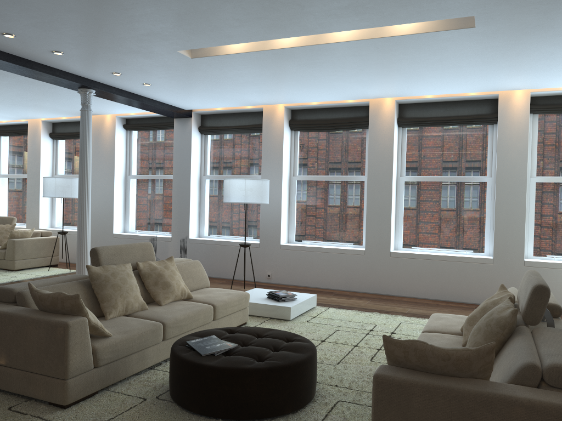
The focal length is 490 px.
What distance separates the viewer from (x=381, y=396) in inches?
90.4

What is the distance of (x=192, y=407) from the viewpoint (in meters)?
3.09

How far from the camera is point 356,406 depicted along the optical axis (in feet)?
10.8

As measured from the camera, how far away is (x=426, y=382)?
2228 millimetres

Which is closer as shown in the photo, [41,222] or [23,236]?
[23,236]

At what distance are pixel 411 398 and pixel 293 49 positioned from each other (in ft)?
12.6

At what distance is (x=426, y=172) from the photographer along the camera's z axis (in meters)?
7.61

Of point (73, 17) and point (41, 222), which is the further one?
point (41, 222)

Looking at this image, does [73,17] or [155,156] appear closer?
[73,17]

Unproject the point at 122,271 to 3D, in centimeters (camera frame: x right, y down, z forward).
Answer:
(-140, 54, 429)

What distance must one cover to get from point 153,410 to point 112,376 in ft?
1.70

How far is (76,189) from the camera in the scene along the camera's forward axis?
28.8 ft

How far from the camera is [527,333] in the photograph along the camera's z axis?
2.75m

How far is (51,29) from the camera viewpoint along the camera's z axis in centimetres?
470

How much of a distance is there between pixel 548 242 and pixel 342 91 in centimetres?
363

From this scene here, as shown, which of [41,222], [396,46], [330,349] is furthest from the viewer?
[41,222]

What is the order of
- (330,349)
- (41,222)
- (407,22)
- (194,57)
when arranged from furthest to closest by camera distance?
(41,222) → (194,57) → (330,349) → (407,22)

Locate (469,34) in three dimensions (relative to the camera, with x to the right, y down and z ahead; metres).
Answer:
(1.75, -1.63, 4.51)

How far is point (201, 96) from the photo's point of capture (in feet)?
24.7

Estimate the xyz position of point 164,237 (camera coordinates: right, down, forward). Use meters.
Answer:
(-2.19, 0.51, 9.16)

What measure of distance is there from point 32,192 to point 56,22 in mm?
7021

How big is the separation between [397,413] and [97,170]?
8.81 m

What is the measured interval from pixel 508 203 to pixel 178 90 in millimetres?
4994
